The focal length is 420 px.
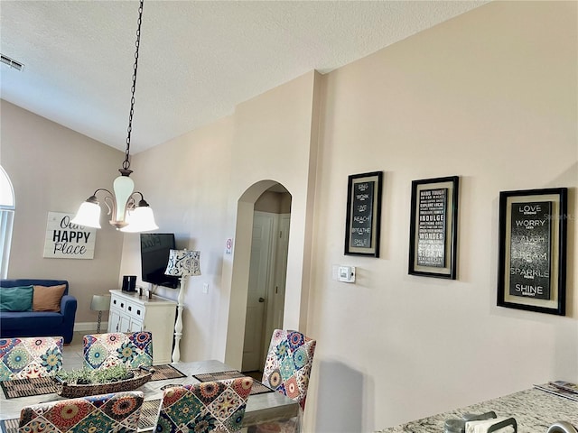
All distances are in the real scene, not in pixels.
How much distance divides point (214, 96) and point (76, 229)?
388 cm

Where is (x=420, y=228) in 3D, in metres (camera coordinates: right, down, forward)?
(0.80, 0.07, 2.57)

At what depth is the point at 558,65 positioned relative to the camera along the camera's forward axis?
2.04 meters

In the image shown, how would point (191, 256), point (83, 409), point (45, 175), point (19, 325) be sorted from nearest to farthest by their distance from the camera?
point (83, 409), point (191, 256), point (19, 325), point (45, 175)

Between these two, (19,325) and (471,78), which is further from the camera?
(19,325)

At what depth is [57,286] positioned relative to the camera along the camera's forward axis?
6066mm

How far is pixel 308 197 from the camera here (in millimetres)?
3291

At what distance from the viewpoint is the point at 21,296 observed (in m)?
5.71

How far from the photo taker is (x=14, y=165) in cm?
620

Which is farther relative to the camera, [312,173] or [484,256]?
[312,173]

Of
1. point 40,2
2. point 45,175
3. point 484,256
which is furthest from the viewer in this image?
point 45,175

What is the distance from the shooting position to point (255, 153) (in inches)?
155

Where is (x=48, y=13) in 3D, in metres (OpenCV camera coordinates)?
(-1.91, -1.61, 3.34)

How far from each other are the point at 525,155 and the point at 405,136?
2.52 ft

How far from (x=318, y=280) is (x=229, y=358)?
1431 mm

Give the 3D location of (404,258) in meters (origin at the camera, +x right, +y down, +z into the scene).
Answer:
(0.73, 0.26, 2.65)

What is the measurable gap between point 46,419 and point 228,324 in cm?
279

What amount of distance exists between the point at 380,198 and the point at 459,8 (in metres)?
1.21

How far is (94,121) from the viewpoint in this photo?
5.83 metres

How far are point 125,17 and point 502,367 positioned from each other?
3.40 meters

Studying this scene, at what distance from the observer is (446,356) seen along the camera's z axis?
235 centimetres

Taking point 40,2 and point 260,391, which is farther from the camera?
point 40,2

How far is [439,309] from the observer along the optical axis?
2.42 metres
